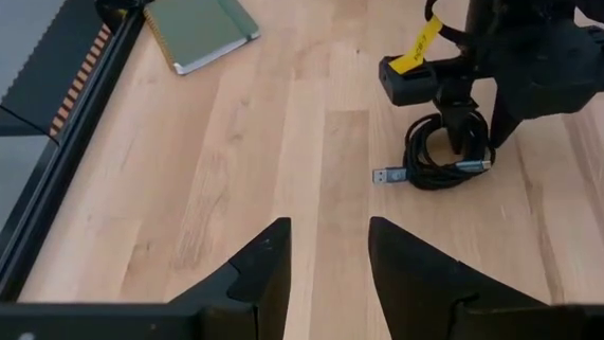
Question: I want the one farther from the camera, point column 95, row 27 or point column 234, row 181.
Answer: point column 95, row 27

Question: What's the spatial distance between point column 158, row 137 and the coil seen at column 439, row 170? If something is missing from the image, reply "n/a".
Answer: 32.2cm

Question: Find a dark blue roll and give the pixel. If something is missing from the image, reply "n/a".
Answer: n/a

